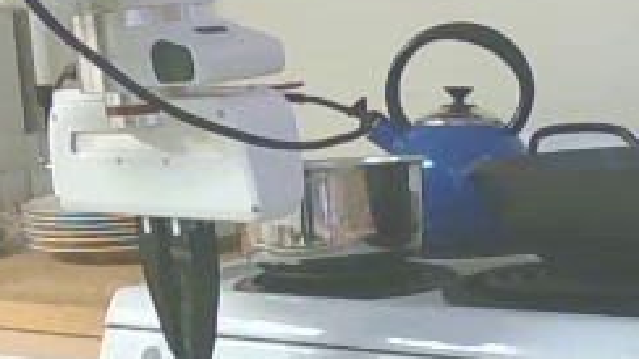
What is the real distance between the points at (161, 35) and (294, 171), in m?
0.106
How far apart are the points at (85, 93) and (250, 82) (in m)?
0.105
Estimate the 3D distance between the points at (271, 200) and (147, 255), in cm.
12.3
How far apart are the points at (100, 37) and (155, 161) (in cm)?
7.8
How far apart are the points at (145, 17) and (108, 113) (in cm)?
6.8
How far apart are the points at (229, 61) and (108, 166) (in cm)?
13.3
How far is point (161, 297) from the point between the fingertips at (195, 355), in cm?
4.3
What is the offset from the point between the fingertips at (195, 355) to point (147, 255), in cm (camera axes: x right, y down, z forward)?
-2.7, -6.4, -1.1
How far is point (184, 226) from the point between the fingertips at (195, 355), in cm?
9.1
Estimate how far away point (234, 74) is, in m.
0.569
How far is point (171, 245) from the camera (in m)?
0.638
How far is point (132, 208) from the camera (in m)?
0.643
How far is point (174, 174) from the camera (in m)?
0.612
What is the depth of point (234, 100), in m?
0.568
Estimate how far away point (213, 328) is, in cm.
66.1
